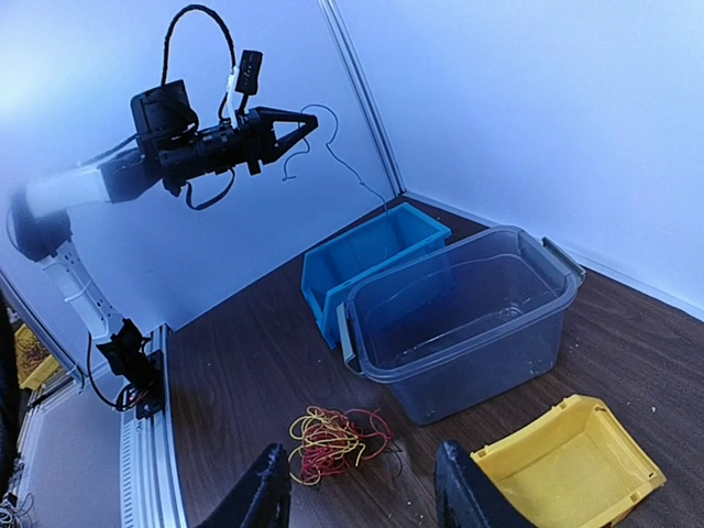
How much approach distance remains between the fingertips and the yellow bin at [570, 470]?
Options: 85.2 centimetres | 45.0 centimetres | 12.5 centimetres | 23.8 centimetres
12.5 centimetres
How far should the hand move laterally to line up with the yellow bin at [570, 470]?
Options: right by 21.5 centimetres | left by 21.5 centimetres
right by 21.5 centimetres
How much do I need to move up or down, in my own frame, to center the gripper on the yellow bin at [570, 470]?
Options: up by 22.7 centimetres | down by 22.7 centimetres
down by 22.7 centimetres
